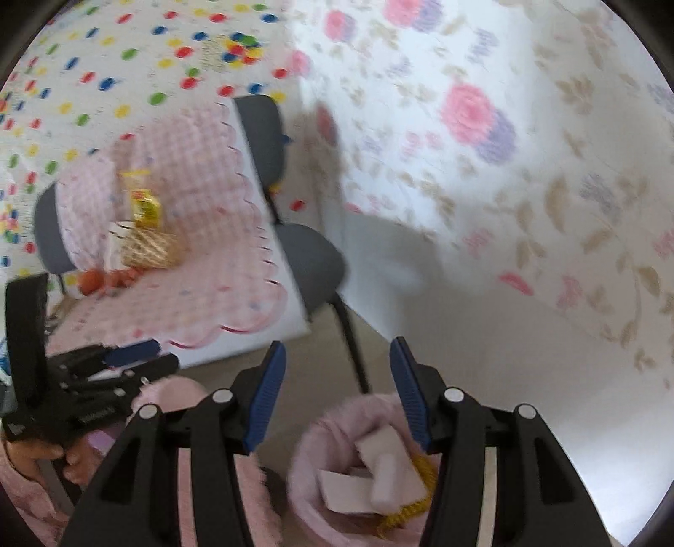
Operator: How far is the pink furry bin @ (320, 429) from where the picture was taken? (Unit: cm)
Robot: 35.4 cm
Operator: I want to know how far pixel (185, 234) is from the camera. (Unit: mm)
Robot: 555 mm
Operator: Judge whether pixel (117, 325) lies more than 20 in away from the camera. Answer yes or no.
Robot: No
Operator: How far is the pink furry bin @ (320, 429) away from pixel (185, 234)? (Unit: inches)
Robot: 20.9 in
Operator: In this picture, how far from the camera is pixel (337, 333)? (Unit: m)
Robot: 0.927 m
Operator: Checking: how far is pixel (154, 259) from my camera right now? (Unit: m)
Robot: 0.434 m
